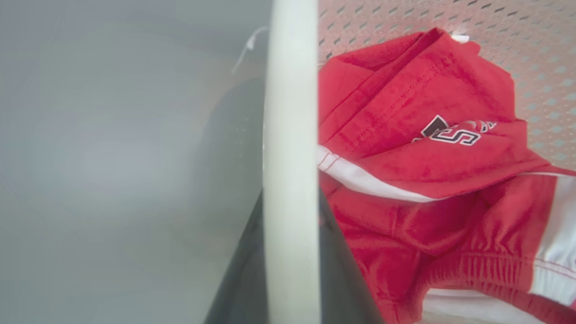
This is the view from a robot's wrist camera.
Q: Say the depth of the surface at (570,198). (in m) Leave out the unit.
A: 0.147
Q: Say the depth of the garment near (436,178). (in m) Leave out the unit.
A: 0.176
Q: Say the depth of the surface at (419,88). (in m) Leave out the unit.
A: 0.192
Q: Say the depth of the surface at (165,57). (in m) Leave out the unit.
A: 0.214
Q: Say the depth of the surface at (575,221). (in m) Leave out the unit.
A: 0.140
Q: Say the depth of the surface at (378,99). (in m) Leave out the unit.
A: 0.194
